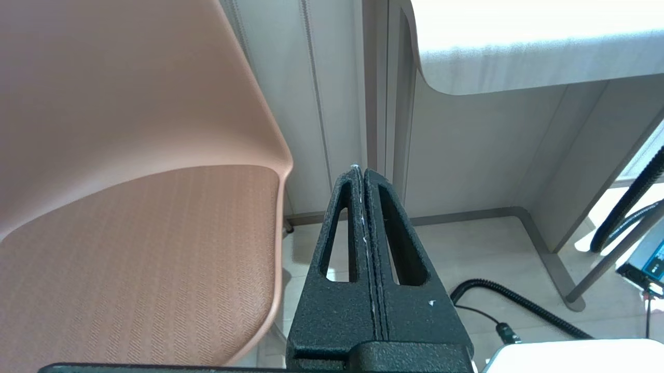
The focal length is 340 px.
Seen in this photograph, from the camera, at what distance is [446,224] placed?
1.120 metres

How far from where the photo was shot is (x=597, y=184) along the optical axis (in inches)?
32.11

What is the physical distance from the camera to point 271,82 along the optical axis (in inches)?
29.43

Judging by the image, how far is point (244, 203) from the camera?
473 millimetres

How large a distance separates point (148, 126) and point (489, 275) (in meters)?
0.965

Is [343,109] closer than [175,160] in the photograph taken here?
No

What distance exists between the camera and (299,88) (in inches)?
30.10

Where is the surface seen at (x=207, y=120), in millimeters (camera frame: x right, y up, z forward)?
(-197, 107, 532)

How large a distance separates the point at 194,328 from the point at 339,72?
0.572m

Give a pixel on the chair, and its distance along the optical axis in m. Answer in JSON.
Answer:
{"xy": [130, 156], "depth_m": 0.535}

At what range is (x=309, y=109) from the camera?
2.670ft

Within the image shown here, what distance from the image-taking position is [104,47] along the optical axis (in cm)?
44.7

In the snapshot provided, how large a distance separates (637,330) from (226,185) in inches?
42.01

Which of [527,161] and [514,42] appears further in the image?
[527,161]

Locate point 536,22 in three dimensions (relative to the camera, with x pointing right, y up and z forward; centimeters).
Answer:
(16.4, 13.5, 27.1)

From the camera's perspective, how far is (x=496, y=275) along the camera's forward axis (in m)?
1.005

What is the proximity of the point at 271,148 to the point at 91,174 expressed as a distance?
0.282 meters

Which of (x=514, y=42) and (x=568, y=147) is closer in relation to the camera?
(x=514, y=42)
